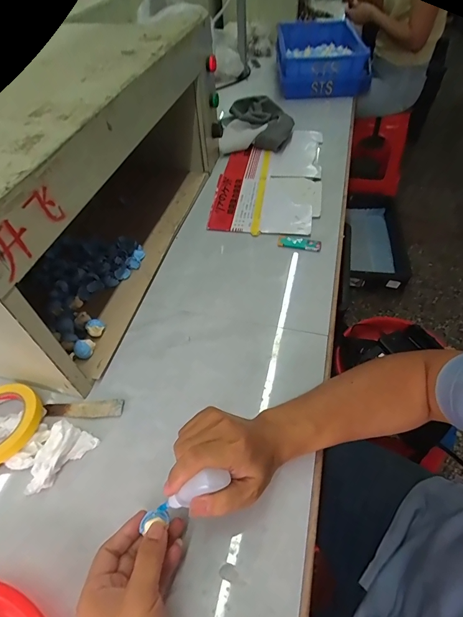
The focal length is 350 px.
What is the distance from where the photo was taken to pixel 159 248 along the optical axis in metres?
0.64

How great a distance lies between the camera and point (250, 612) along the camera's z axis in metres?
0.34

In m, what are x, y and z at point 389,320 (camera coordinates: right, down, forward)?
(0.371, 0.027, 0.815)

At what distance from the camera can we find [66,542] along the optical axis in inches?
15.00

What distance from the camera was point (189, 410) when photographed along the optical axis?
471 millimetres

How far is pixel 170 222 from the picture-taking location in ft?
2.23

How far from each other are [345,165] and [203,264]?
1.403ft

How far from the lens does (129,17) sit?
826 mm

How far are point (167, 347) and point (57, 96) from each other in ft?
1.17

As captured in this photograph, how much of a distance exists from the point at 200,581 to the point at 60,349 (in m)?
0.29

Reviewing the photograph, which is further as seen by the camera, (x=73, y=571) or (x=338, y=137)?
(x=338, y=137)

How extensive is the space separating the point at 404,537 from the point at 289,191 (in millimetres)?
620

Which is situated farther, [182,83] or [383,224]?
[383,224]

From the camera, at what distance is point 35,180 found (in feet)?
1.10

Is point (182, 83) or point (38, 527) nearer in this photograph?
point (38, 527)

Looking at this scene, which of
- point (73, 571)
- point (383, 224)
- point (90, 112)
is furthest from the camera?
point (383, 224)

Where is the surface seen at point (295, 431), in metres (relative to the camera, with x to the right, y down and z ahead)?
(0.071, 0.137, 0.386)

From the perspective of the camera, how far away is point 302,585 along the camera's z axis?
346 mm

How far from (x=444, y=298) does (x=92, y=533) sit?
4.931ft

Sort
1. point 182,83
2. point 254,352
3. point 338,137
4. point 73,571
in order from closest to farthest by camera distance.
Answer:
1. point 73,571
2. point 254,352
3. point 182,83
4. point 338,137

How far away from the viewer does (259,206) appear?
710 millimetres

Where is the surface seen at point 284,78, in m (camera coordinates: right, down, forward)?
(0.154, -0.666, 1.006)

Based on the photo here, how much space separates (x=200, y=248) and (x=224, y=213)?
0.12 meters
